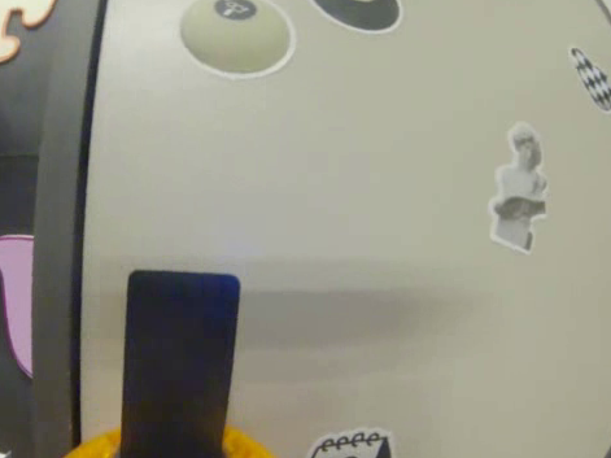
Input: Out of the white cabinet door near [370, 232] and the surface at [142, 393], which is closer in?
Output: The surface at [142, 393]
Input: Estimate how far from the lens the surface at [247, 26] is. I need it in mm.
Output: Approximately 142 mm
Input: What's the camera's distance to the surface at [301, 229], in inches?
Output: Approximately 5.6 in
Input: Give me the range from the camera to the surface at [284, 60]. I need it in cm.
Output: Approximately 14.5 cm
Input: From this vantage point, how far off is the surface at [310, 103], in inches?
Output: Approximately 5.8 in
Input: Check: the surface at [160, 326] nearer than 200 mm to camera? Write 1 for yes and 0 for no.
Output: 1
